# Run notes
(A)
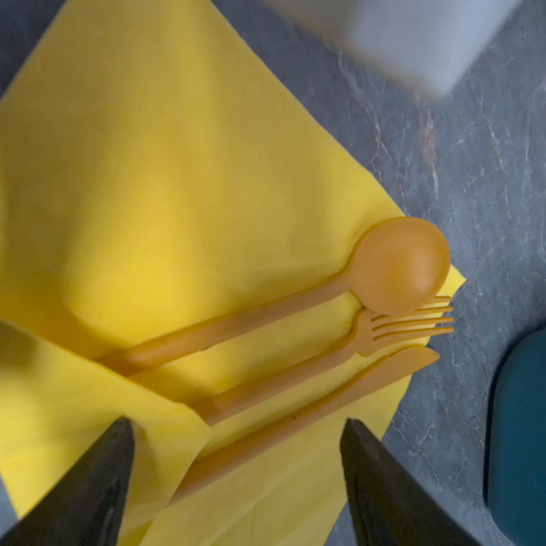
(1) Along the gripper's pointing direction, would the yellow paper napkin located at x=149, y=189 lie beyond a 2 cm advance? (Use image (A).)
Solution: Yes.
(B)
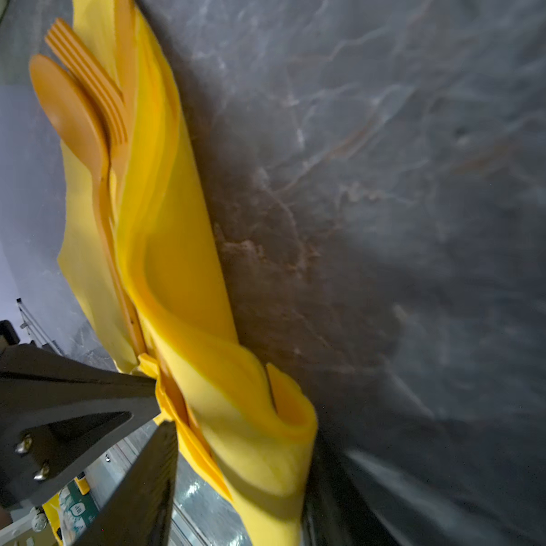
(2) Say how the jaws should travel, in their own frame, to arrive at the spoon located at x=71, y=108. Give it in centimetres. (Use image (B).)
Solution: 6.3 cm left, 8.4 cm up and 7.2 cm forward.
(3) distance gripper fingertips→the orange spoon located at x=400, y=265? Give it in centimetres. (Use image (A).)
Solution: Around 9.4 cm.
